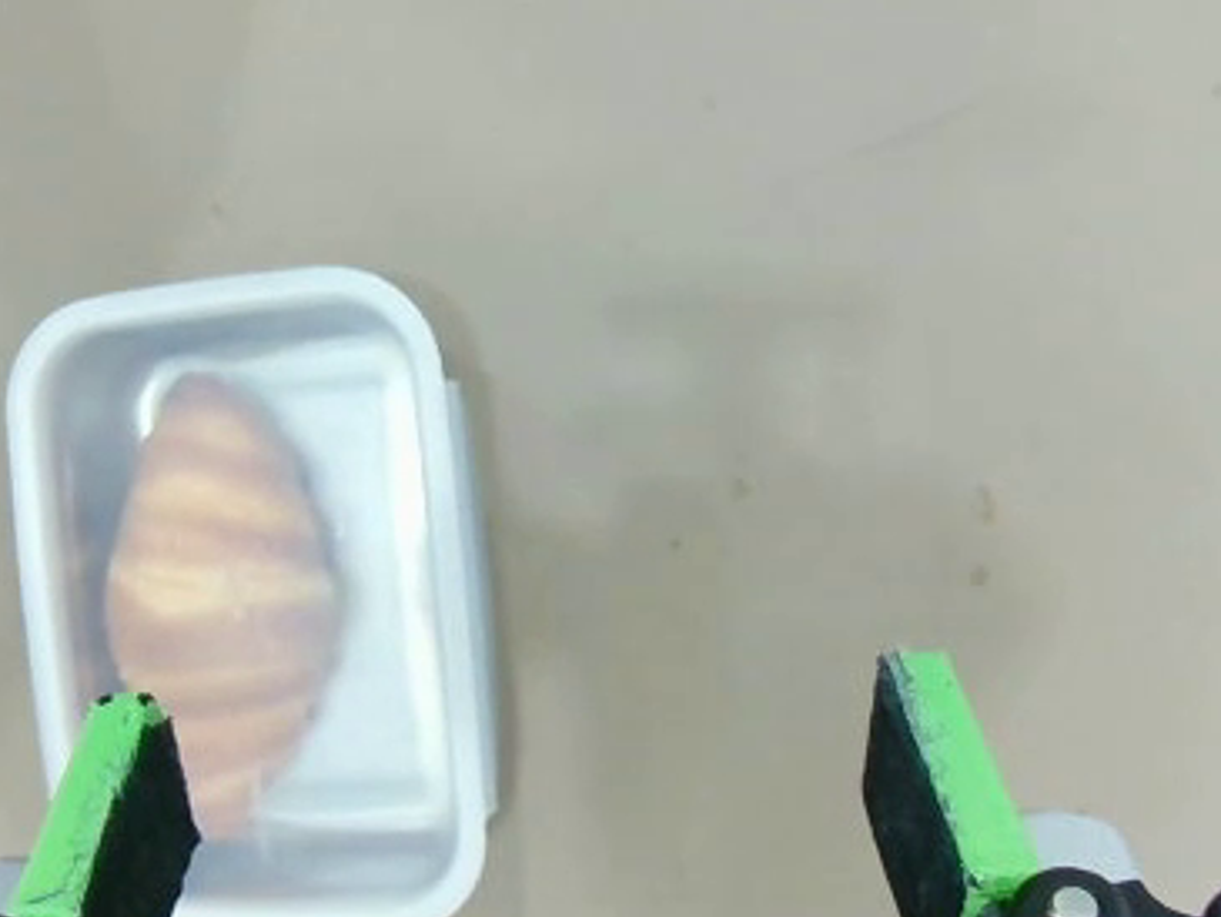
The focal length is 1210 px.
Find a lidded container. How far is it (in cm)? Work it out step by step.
Location: (259, 604)
Edge pixels: (28, 633), (481, 590)
Size in the image = √((481 - 28)² + (633 - 590)²) = 455 px
True size ≈ 14.5 cm
Distance = focal length · true size / size in the image = 1210 · 14.5 / 455 = 38.6 cm
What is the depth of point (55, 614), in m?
0.36
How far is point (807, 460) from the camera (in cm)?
37.1
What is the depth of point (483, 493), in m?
0.38
